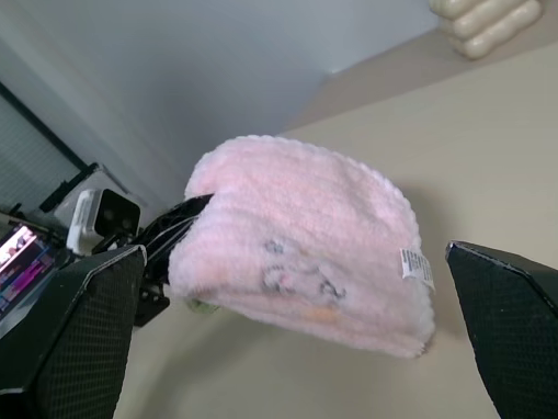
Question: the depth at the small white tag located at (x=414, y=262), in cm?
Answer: 26.0

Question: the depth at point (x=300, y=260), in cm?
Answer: 23.7

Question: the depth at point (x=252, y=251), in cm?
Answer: 23.3

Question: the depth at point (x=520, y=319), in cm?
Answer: 7.5

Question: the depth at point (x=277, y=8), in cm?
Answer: 85.5

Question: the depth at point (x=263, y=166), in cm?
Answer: 26.9

